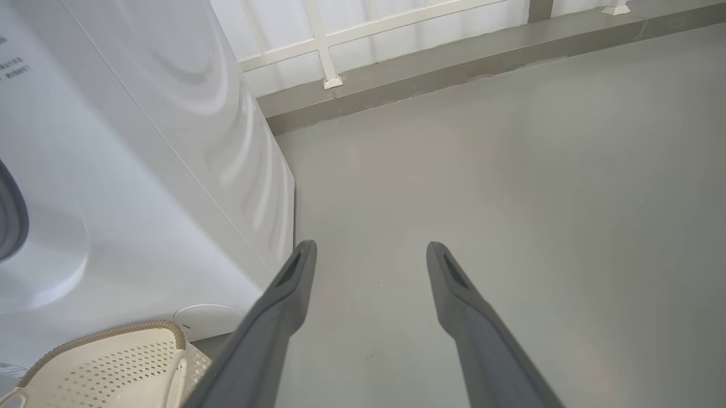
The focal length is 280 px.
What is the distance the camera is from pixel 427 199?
1.937 feet

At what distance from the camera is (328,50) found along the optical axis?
0.885 metres

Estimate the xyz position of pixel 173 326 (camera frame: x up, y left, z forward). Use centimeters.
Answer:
(-16.9, 25.3, 36.1)

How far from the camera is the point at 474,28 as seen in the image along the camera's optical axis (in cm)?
101.6

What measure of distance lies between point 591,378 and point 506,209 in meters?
0.285

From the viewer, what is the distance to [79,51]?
199 millimetres

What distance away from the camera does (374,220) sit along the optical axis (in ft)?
1.915

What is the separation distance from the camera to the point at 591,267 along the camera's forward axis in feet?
1.327

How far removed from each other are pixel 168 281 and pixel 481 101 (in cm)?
87.4

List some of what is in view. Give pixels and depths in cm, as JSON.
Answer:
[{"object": "grey kerb", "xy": [453, 62], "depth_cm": 91.2}]

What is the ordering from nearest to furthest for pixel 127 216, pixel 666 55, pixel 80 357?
pixel 127 216 < pixel 80 357 < pixel 666 55

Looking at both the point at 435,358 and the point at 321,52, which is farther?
the point at 321,52

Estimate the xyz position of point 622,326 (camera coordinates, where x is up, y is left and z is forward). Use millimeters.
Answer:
(-162, -335, 340)

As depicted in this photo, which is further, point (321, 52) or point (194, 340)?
point (321, 52)

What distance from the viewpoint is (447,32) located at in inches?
39.75

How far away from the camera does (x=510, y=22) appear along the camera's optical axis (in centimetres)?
102.5

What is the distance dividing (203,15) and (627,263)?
29.54 inches

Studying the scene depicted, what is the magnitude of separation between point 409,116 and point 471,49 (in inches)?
14.61
